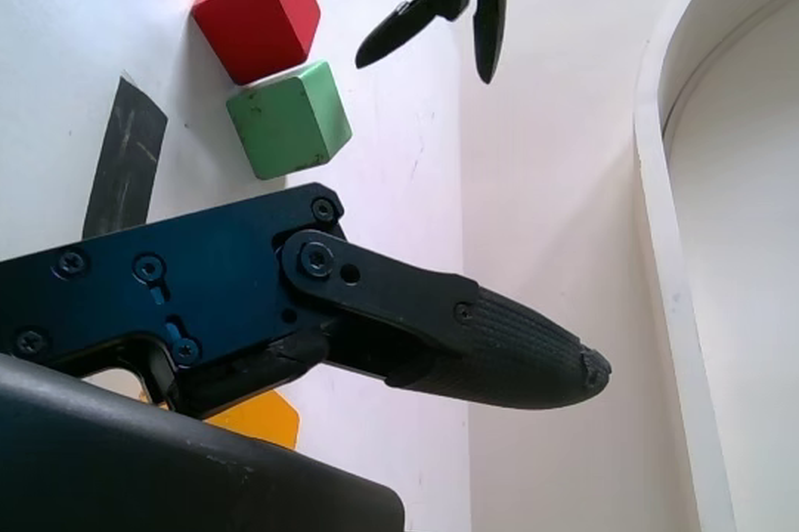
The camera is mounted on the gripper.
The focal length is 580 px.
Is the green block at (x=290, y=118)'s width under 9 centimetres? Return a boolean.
true

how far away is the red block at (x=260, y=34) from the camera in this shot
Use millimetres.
292 millimetres

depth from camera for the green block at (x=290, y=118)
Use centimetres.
31 centimetres

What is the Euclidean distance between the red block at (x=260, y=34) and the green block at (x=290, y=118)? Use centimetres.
4 centimetres

